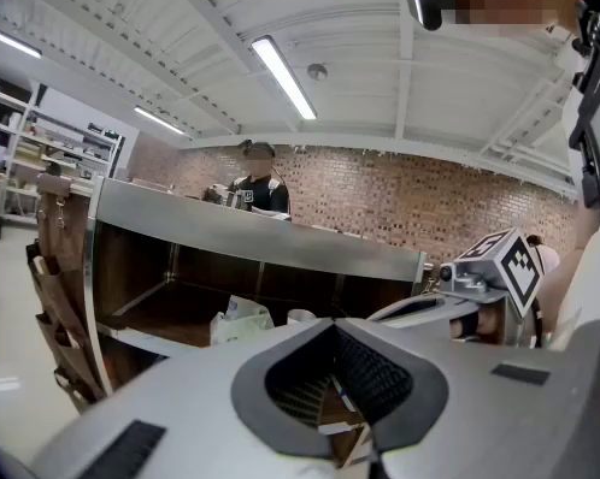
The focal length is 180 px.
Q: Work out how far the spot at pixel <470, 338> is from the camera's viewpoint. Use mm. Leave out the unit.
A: 116
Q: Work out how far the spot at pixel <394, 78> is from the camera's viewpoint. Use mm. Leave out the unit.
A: 1224
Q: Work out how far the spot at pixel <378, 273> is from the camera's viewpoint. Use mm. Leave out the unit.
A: 362
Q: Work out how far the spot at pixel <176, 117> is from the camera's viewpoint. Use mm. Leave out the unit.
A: 2655
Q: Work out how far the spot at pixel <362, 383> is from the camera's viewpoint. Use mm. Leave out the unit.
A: 75
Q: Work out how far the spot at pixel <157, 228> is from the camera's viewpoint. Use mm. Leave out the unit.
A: 273
